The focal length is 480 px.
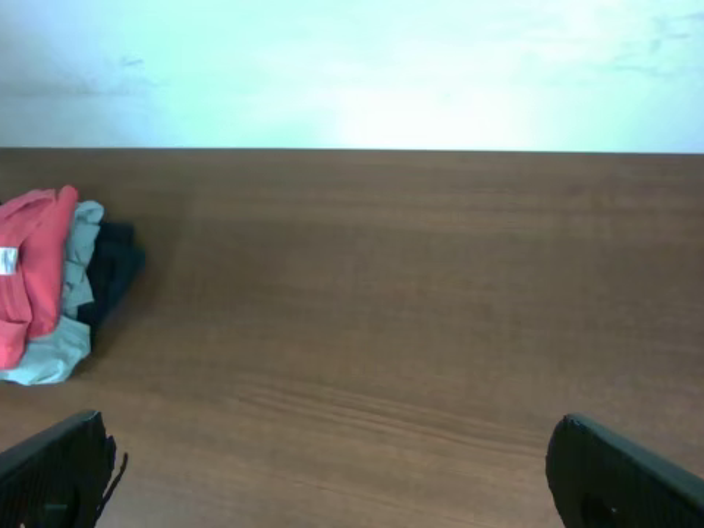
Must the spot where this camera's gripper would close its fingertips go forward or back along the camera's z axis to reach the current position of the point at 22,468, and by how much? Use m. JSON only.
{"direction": "back", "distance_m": 0.028}

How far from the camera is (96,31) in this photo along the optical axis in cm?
65.1

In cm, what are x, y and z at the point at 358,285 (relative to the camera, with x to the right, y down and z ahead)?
(0.8, 2.7, 61.7)

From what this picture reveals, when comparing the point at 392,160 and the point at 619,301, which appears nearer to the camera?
the point at 619,301

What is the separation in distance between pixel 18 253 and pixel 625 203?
76.8cm

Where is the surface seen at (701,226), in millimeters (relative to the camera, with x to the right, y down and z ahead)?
(419, -45, 587)

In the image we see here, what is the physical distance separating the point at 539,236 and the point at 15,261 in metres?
0.65

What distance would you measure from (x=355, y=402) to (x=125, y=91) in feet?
1.97

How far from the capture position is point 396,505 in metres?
0.47

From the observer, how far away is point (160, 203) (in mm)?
759

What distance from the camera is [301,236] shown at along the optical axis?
0.68 meters

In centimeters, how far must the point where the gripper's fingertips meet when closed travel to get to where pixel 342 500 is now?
44.0

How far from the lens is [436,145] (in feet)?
2.35

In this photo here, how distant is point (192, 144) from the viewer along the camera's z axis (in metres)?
0.81

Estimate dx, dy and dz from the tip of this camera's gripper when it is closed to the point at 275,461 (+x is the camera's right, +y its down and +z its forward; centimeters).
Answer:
(-7.9, 18.0, 41.9)

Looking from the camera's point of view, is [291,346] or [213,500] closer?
[213,500]

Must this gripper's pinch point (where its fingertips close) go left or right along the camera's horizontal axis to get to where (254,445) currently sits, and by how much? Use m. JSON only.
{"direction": "left", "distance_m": 0.105}

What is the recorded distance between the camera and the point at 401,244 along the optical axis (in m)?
0.64

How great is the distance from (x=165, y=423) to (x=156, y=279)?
0.22 meters

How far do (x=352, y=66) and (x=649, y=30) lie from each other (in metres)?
0.34

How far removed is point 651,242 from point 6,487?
665 millimetres

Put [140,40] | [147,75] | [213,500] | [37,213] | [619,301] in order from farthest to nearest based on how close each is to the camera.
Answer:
[147,75] > [140,40] > [37,213] > [619,301] > [213,500]

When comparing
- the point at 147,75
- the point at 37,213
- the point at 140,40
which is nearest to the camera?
the point at 37,213

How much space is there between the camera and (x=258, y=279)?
0.65m

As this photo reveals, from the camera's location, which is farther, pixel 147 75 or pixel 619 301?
pixel 147 75

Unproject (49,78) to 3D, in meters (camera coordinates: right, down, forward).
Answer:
(-0.491, -0.301, 0.741)

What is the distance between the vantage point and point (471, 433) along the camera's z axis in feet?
1.64
